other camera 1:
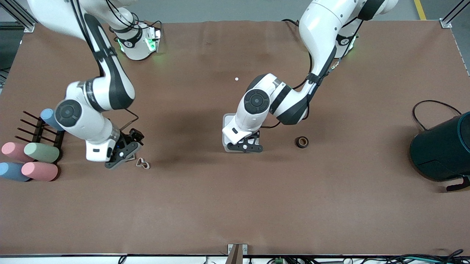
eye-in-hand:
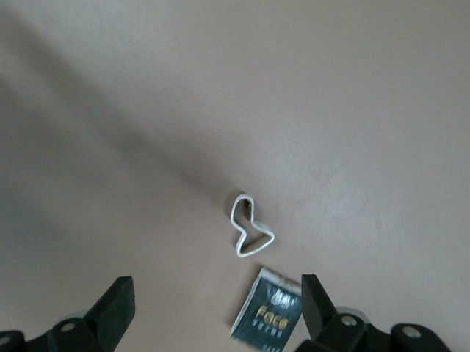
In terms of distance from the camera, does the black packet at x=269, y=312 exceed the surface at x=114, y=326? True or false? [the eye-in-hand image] true
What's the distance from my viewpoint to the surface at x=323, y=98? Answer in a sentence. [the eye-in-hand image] It's about 27.3 centimeters away.
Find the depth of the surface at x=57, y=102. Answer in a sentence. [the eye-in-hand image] I'd say 28.0 centimeters.
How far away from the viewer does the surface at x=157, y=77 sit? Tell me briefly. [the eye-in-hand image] Around 27.5 centimeters.
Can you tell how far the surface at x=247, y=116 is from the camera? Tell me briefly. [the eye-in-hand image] Estimated at 27.7 centimeters.
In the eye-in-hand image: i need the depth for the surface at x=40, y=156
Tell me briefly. Approximately 28.6 centimeters.
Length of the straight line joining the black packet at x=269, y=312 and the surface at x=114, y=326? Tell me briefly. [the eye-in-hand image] About 18.4 centimeters.
